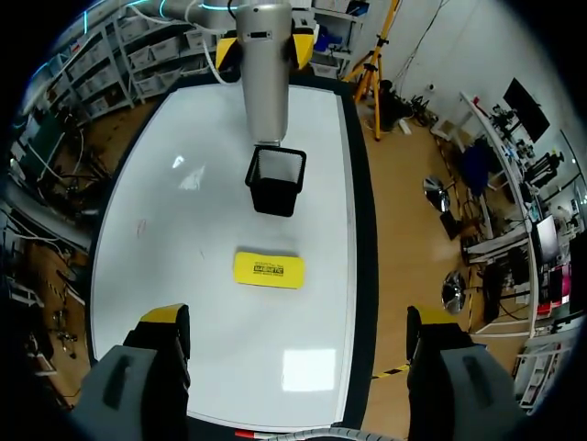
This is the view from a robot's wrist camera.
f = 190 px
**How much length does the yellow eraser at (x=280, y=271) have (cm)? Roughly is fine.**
Roughly 11 cm at its longest.

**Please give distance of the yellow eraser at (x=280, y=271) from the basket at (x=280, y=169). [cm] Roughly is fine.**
I'd say 17 cm.

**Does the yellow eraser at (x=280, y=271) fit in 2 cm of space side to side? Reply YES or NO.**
NO

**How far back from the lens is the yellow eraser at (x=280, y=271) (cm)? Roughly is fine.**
Somewhere near 29 cm.

